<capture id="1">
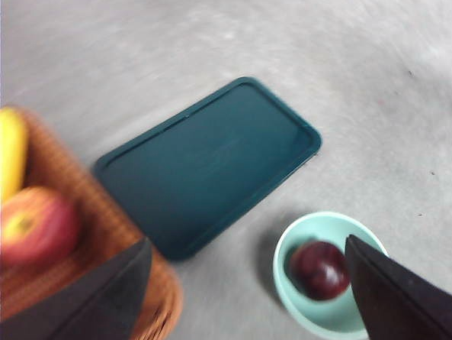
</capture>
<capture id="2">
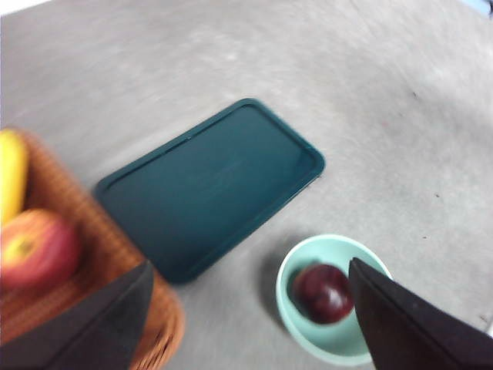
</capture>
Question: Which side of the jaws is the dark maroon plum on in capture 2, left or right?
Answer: Right

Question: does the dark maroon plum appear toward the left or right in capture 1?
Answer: Right

